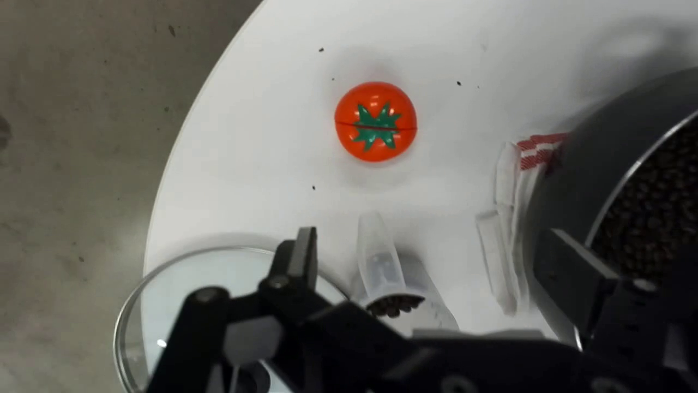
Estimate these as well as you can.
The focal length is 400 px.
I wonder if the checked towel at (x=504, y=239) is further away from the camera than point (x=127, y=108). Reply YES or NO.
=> NO
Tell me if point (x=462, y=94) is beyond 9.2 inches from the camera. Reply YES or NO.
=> YES
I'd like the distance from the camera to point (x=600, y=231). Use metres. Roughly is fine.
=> 0.32 metres
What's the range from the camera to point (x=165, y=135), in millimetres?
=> 1102 millimetres
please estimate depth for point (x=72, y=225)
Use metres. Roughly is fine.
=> 1.18 metres
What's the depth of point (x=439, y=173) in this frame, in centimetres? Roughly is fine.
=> 33 centimetres
